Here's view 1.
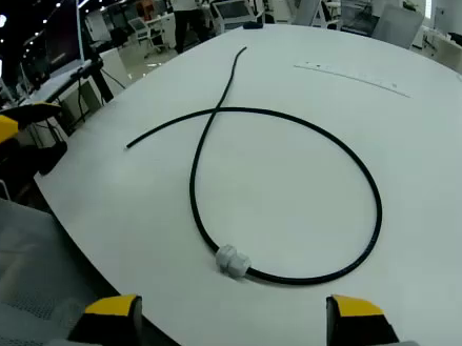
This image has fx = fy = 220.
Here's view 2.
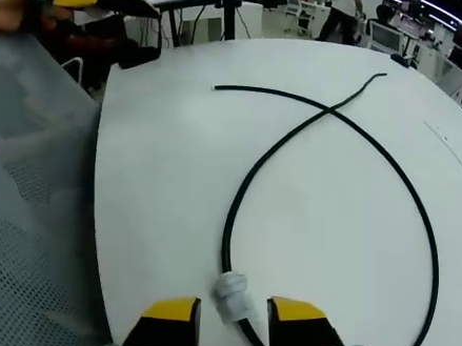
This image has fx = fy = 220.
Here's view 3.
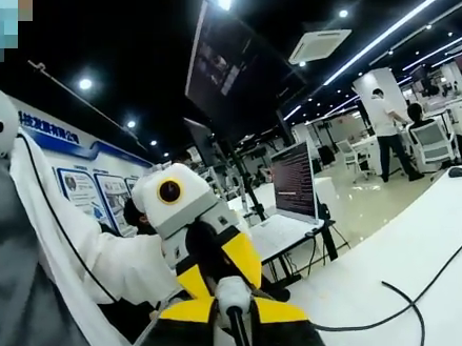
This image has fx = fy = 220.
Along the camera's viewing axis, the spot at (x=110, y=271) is 31.3 cm out.
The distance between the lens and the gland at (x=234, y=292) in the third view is 10.4 cm.
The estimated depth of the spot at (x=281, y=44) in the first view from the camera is 64.5 cm.
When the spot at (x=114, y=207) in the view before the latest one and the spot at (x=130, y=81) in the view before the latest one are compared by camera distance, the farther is the spot at (x=130, y=81) in the view before the latest one.
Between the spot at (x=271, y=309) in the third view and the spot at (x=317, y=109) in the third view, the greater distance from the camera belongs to the spot at (x=317, y=109) in the third view.
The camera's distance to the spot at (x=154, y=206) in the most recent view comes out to 22.9 cm.
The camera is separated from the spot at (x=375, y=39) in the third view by 332.4 cm.
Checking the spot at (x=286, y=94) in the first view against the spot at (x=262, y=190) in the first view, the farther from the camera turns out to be the spot at (x=286, y=94) in the first view.
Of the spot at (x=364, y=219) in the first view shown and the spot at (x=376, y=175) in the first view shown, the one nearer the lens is the spot at (x=364, y=219) in the first view shown.
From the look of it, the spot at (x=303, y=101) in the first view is 37.2 cm from the camera.
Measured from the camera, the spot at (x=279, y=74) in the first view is 46.3 cm away.
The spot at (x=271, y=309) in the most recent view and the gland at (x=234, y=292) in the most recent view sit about 2.4 cm from each other.
